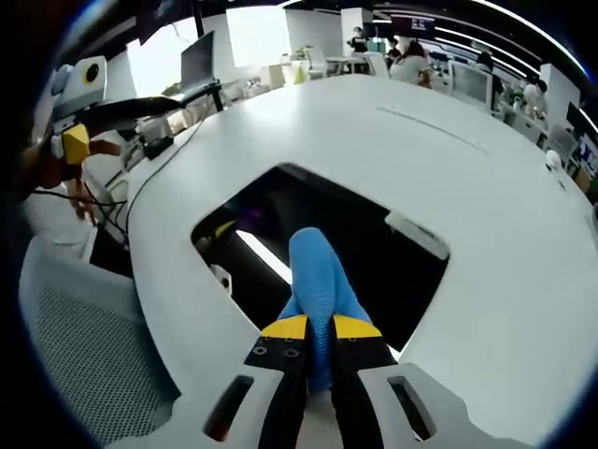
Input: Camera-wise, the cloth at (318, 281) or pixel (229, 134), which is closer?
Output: The cloth at (318, 281).
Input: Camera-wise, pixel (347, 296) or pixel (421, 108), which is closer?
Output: Pixel (347, 296).
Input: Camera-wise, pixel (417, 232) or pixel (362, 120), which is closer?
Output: Pixel (417, 232).
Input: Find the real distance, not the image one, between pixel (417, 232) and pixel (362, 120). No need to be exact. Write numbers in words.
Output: Twenty-nine centimetres.
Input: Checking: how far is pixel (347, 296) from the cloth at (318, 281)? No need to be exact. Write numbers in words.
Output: Two centimetres.
